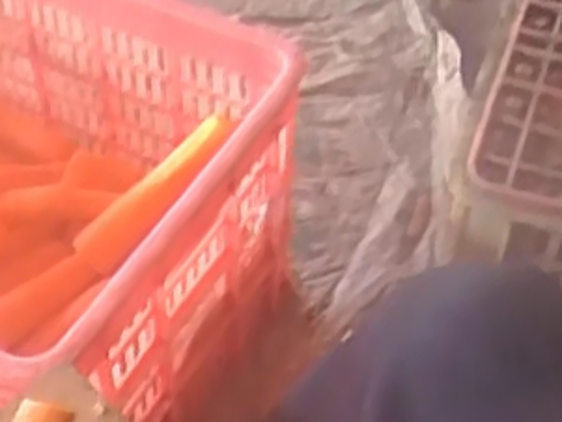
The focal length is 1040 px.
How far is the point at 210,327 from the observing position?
84.0 centimetres

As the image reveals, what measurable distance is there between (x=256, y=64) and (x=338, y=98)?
1.186ft

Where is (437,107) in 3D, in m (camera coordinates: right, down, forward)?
(0.166, -0.111, 1.123)

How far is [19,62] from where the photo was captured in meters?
0.987

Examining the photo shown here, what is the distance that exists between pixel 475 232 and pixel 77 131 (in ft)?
1.462

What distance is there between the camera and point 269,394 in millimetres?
910

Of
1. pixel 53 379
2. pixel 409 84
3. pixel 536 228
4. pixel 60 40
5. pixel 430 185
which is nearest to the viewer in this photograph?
pixel 53 379

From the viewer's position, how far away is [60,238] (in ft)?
3.074

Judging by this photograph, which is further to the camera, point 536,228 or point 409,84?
point 409,84

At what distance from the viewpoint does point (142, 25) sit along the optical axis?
33.49 inches

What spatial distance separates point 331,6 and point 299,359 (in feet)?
1.703

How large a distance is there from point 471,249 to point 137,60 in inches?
13.18

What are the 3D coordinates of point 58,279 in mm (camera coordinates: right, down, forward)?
(-190, 58, 879)

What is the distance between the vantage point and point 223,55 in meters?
0.831

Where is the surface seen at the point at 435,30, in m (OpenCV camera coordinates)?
(0.179, -0.209, 1.218)

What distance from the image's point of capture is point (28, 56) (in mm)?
972

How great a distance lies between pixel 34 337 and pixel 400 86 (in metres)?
0.516

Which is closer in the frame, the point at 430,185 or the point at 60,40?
the point at 60,40

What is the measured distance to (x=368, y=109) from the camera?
116.2cm

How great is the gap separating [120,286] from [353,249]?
1.408 ft

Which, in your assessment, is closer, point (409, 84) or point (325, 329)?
point (325, 329)

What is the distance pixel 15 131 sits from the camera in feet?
3.297

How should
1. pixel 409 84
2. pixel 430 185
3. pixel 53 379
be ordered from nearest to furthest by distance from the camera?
pixel 53 379
pixel 430 185
pixel 409 84
